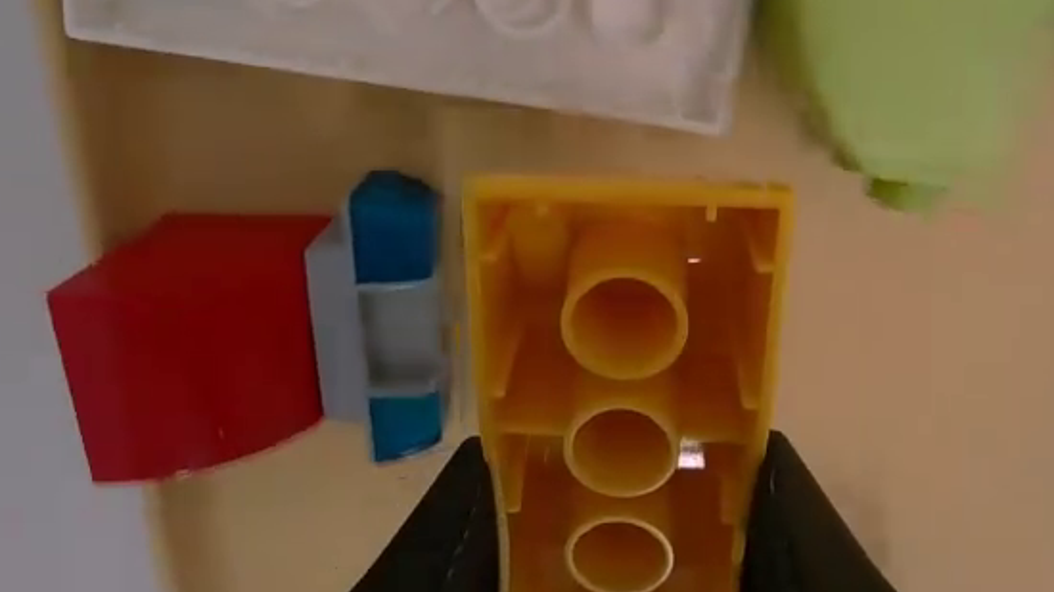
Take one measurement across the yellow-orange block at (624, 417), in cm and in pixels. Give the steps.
True size ≈ 3.2 cm
Endpoints: (480, 417), (771, 417)
Apparent size = 771 - 480 = 291 px
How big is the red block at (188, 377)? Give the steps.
True size ≈ 4.3 cm
Endpoints: (188, 215), (188, 472)
Apparent size = 472 - 215 = 257 px
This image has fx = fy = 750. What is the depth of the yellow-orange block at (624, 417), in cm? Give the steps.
Depth = focal length · true size / apparent size = 750 · 3.2 / 291 = 8.2 cm
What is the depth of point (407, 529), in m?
0.068
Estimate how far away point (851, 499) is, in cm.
15.3
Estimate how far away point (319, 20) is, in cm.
10.9
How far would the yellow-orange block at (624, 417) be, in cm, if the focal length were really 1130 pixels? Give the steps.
Depth = focal length · true size / apparent size = 1130 · 3.2 / 291 = 12.4 cm
